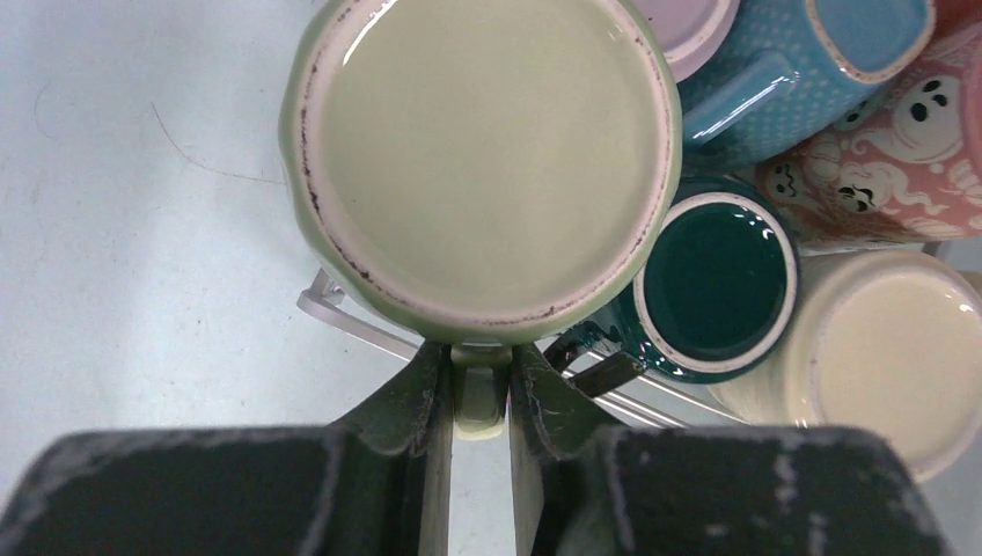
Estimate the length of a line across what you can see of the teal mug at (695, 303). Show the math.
Physical size ≈ 8.2 cm
Endpoints: (640, 373), (771, 209)
Size in pixels = √((771 − 640)² + (373 − 209)²) = 210 px
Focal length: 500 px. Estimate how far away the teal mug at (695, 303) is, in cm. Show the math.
Distance from the camera = focal length × physical size ÷ size in pixels = 500 × 8.2 ÷ 210 = 19.5 cm
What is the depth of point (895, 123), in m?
0.200
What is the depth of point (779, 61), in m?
0.185
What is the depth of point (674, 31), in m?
0.185
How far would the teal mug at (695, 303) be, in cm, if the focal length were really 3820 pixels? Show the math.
Distance from the camera = focal length × physical size ÷ size in pixels = 3820 × 8.2 ÷ 210 = 149.2 cm
